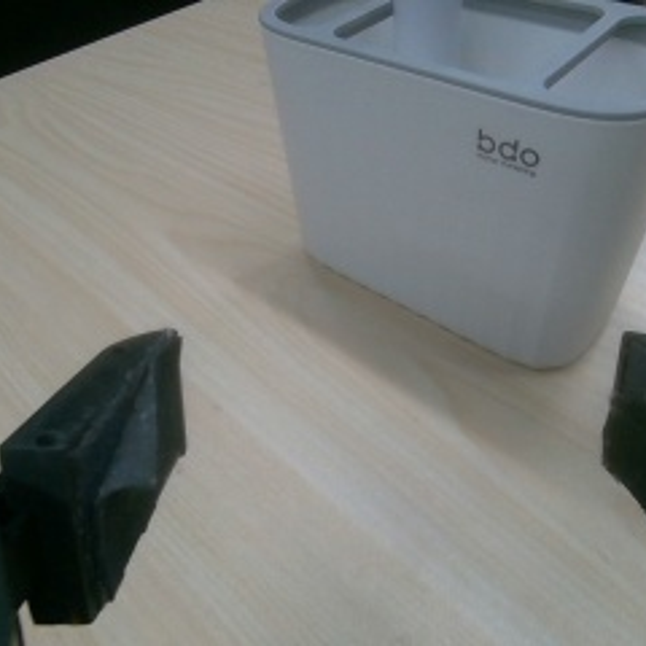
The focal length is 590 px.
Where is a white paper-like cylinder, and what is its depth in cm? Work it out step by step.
Pixel: (434, 30)
Edges: (397, 32), (458, 32)
Size in the image = 458 - 397 = 61 px
Real size ~ 2.2 cm
Depth = focal length * real size / size in the image = 590 * 2.2 / 61 = 21.3 cm
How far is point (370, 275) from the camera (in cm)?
26.3
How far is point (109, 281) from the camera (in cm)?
28.9
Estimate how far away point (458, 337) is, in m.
0.251
